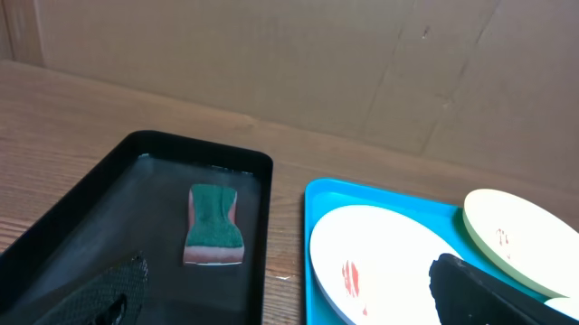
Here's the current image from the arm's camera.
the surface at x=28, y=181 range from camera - 0.316 metres.
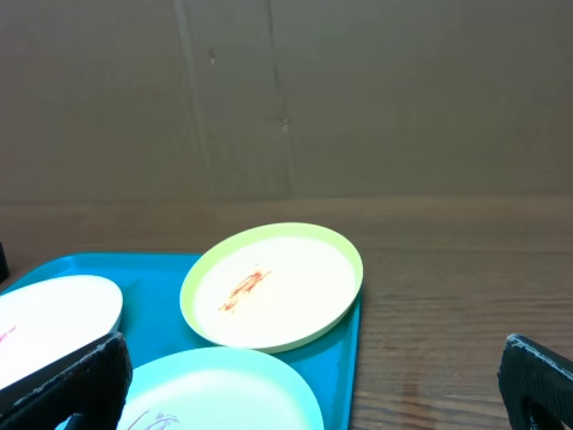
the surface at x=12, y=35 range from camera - 0.652 metres.
